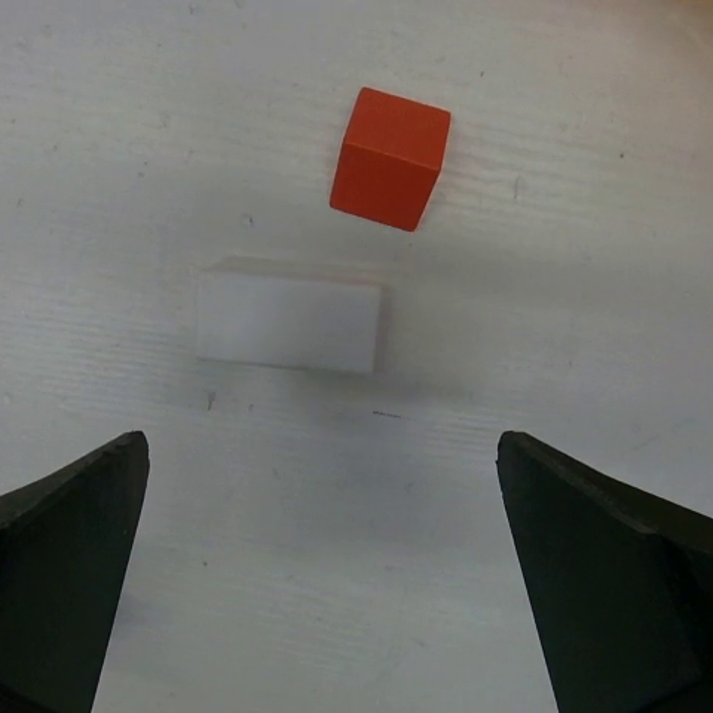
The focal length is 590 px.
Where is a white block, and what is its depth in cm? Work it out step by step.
Position in the image: (290, 317)
Edge pixels: (283, 368), (295, 263)
Span in pixels = √((295 - 283)² + (368 - 263)²) = 106 px
Physical span ≈ 3.5 cm
Distance from the camera = focal length × physical span / span in pixels = 590 × 3.5 / 106 = 19.5 cm
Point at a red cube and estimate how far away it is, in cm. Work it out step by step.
Position in the image: (391, 158)
Edge pixels: (372, 221), (408, 98)
Span in pixels = √((408 - 372)² + (221 - 98)²) = 128 px
Physical span ≈ 3.8 cm
Distance from the camera = focal length × physical span / span in pixels = 590 × 3.8 / 128 = 17.5 cm
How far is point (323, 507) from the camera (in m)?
0.22
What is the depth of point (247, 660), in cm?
23.7
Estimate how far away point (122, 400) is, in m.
0.21
